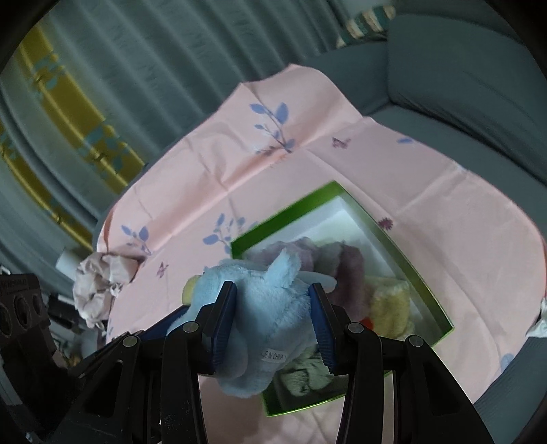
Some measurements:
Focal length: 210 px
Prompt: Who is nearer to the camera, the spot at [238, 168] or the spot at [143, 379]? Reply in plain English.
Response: The nearer one is the spot at [143, 379].

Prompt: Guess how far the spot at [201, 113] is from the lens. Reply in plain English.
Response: The depth is 0.845 m.

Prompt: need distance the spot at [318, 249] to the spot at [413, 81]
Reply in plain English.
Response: Roughly 0.591 m.

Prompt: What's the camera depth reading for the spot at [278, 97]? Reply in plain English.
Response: 0.506 m.

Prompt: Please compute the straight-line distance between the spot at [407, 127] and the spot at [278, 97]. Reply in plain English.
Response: approx 0.369 m

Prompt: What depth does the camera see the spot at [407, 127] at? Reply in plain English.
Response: Approximately 0.433 m.

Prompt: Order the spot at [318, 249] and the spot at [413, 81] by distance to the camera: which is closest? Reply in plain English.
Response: The spot at [318, 249] is closer to the camera.

